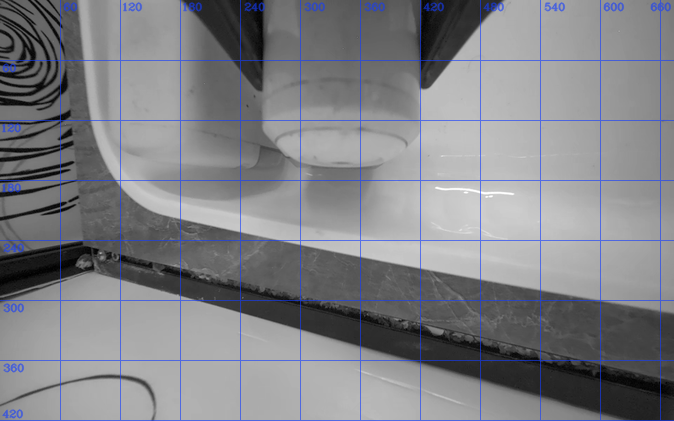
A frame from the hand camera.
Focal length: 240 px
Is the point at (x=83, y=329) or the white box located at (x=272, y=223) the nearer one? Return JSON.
{"result": "white box located at (x=272, y=223)"}
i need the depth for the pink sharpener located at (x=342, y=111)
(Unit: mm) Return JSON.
{"result_mm": 65}
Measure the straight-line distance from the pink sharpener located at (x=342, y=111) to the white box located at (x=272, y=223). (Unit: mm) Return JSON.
{"result_mm": 57}
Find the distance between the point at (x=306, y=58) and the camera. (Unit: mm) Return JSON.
{"result_mm": 65}
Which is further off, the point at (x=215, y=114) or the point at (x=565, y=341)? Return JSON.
{"result": "point at (x=565, y=341)"}
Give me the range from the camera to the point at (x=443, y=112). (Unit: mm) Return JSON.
{"result_mm": 137}
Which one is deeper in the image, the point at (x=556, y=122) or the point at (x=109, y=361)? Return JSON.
{"result": "point at (x=109, y=361)"}
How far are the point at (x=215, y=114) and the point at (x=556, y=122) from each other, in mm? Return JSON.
{"result_mm": 169}
